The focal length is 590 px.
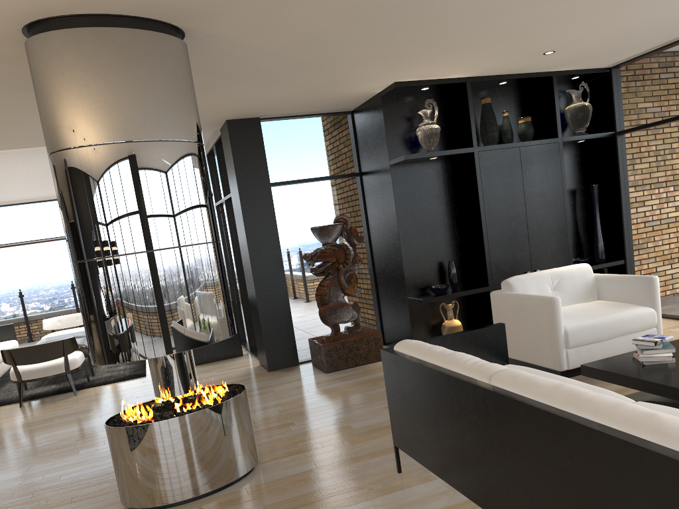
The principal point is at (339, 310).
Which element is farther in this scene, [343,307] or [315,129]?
[315,129]

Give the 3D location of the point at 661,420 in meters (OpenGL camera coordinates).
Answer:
(0.91, -0.31, -1.65)

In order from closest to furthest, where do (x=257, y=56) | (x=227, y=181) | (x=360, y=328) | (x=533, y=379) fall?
(x=533, y=379), (x=257, y=56), (x=360, y=328), (x=227, y=181)

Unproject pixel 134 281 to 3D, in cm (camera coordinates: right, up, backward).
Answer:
(-113, 16, -322)

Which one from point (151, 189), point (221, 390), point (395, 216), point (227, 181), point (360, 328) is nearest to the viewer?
point (151, 189)

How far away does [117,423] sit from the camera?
11.3 feet

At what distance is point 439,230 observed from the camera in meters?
6.21

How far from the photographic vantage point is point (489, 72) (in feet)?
18.8

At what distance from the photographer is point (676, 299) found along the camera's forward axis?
6.16m

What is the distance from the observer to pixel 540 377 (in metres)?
2.20

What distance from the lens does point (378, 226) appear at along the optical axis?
257 inches

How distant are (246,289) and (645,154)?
4.78 meters

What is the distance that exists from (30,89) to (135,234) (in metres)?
1.83

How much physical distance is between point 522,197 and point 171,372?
4206mm

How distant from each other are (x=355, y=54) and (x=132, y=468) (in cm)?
333

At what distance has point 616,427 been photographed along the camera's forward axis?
1.76m

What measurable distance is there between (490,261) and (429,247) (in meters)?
0.65

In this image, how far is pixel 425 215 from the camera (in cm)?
614

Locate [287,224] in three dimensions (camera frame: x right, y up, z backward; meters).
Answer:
(-0.58, 0.97, -6.55)

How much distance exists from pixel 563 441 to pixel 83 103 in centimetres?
282

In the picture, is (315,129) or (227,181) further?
(227,181)

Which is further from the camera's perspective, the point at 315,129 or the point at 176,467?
the point at 315,129

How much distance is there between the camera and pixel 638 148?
6248 mm
